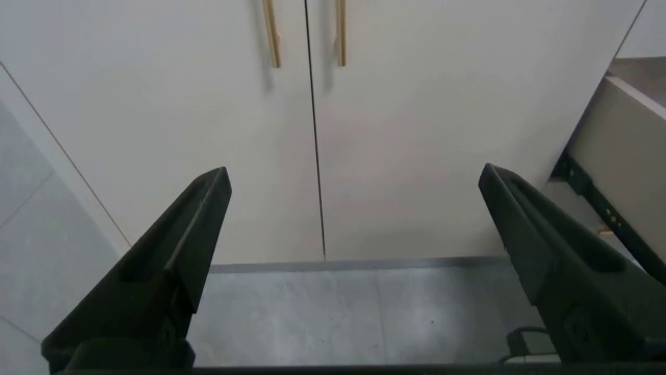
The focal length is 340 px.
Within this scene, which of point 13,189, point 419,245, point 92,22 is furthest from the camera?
point 419,245

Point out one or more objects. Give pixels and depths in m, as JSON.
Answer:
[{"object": "cabinet doors", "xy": [307, 124], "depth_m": 0.524}]

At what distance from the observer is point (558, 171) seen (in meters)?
0.61

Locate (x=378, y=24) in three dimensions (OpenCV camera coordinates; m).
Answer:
(0.058, -0.211, 0.423)

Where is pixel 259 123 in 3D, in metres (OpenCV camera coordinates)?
(-0.111, -0.106, 0.519)

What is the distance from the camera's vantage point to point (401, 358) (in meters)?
0.74

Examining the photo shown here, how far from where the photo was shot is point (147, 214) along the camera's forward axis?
0.64 metres

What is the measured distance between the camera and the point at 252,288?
87.3 cm

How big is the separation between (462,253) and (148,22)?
0.74 metres

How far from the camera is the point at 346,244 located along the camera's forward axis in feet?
2.46

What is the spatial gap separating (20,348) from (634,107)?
0.94m

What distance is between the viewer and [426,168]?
1.958ft

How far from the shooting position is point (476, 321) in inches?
31.54

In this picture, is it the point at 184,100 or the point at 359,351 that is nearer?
the point at 184,100

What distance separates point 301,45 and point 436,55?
0.18 m

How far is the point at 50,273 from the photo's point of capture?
54.8cm

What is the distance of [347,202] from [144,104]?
37.4 cm

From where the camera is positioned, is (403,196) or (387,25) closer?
(387,25)
